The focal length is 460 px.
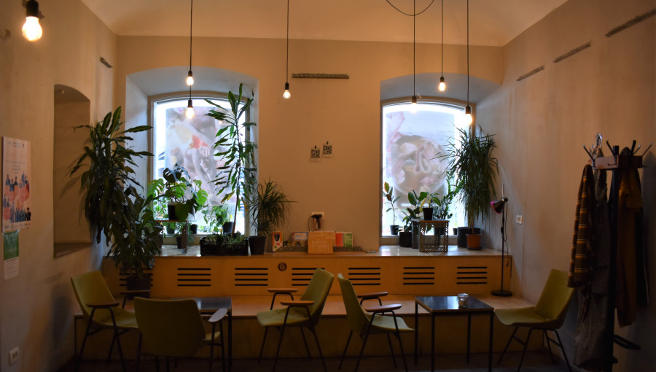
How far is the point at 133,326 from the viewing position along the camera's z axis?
429 centimetres

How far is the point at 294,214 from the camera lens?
6.30 meters

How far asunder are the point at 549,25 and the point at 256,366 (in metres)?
4.91

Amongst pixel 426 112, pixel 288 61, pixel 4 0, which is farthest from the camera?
pixel 426 112

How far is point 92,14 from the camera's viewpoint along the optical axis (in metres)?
5.34

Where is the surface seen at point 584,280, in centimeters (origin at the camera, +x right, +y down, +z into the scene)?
(213, 78, 386)

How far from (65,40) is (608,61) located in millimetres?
5276

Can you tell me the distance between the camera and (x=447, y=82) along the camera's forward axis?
22.0 ft

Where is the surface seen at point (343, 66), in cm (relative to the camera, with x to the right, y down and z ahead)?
(21, -164, 634)

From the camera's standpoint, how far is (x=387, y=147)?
7.27 metres

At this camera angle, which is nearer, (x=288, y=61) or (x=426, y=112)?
(x=288, y=61)

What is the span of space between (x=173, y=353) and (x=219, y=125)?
13.4 feet

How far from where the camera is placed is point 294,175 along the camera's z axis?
248 inches

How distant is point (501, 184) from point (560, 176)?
4.64 feet

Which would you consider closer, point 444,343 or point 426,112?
point 444,343

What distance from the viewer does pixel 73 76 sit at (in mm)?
4824

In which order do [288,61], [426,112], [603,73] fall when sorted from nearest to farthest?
1. [603,73]
2. [288,61]
3. [426,112]

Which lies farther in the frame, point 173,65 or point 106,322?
point 173,65

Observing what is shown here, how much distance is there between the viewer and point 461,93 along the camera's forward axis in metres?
7.11

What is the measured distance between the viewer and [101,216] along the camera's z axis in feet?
16.4

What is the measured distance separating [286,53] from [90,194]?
3029mm

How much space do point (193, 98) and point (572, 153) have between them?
5.27m

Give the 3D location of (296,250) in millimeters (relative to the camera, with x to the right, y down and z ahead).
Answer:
(-415, 845, 6078)
